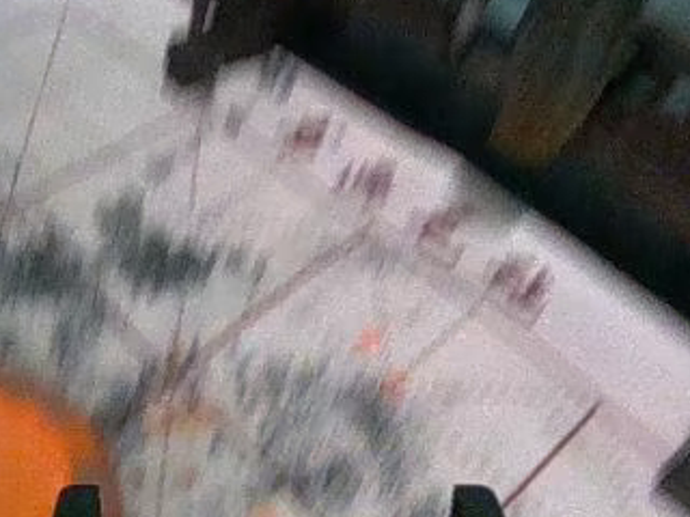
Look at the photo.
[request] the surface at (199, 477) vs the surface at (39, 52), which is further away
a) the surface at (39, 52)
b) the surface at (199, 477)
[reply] a)
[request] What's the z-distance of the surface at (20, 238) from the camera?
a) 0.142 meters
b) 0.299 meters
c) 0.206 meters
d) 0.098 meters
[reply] b)
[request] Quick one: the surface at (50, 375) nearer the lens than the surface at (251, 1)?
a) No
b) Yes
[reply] b)
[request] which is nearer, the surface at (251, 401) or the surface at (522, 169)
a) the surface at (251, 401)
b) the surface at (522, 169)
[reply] a)
